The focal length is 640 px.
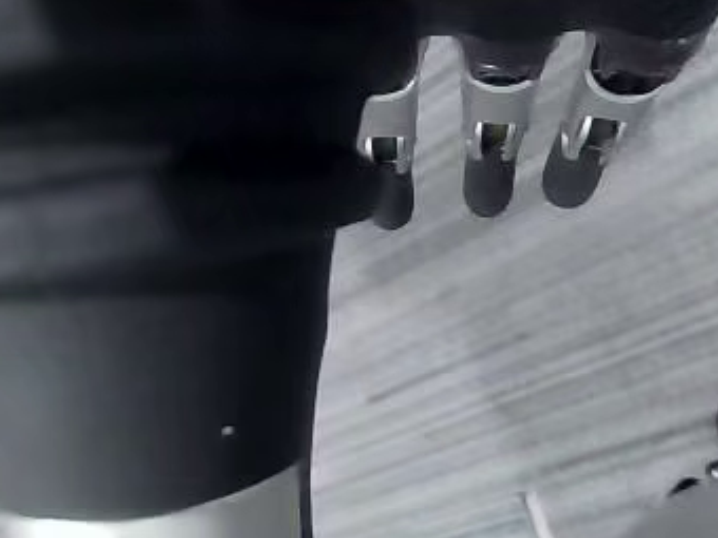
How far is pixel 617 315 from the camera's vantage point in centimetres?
57.1

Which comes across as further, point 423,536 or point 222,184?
point 423,536

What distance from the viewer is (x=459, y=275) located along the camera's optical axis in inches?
26.83

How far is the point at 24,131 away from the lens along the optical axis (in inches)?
1.91

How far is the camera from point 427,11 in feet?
0.257

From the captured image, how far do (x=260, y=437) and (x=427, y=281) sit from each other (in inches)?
25.66

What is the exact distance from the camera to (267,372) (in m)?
0.060

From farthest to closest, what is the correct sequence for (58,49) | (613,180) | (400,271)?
(400,271) > (613,180) > (58,49)

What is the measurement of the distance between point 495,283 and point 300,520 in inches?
23.76

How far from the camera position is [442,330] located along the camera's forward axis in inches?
26.95

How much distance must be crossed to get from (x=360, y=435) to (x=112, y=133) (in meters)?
0.712

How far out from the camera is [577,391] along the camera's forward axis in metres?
0.582

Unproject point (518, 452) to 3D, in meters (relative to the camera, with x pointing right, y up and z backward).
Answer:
(0.157, -0.180, -0.607)

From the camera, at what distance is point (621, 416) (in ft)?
1.810

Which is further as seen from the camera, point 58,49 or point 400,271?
point 400,271

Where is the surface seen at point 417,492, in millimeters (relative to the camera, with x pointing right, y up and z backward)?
(63, -242, -672)

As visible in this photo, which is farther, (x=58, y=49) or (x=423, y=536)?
(x=423, y=536)

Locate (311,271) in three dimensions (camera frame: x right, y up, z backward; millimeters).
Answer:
(-5, 0, -64)

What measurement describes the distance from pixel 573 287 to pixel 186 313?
1.927 feet

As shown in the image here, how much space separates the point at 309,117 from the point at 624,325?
1.863 ft

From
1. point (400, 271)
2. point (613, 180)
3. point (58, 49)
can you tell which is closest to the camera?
point (58, 49)

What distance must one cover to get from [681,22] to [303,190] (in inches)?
2.87

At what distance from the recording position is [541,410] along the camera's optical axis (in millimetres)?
600
